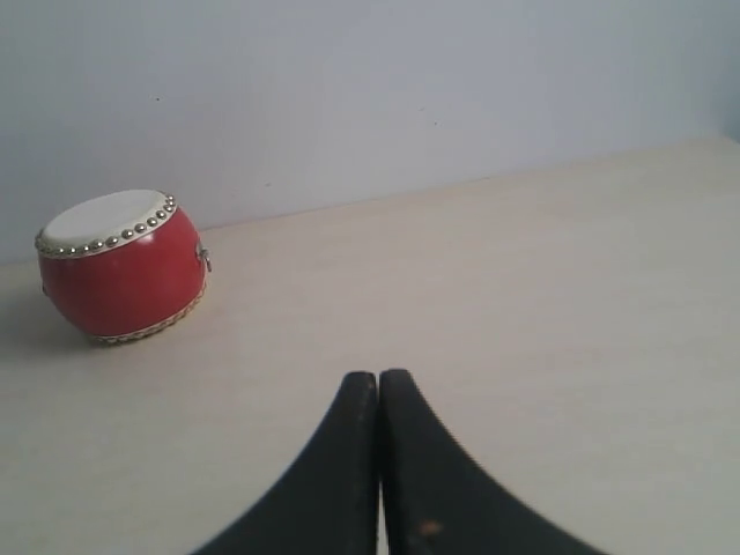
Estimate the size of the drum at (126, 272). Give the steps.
True size ≈ 14.3 cm
Opposite edges: (88, 200), (157, 331)
Size in pixels = √((157 - 88)² + (331 - 200)²) = 148 px
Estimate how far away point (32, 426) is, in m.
0.442
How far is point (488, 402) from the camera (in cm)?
37.8
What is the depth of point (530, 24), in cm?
60.8
